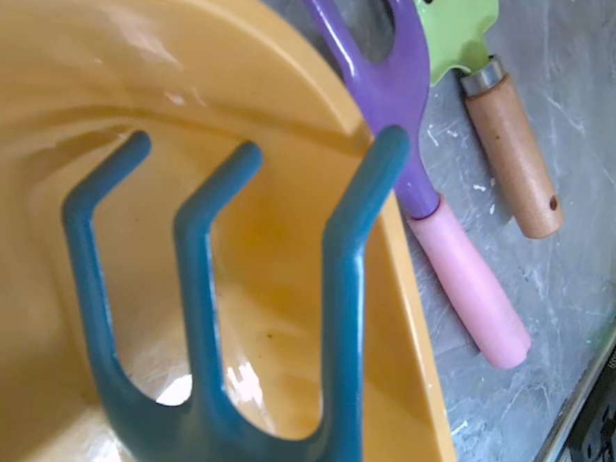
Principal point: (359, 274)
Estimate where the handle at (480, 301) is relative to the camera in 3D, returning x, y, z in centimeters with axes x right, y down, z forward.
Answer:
(5.3, 1.5, 21.4)
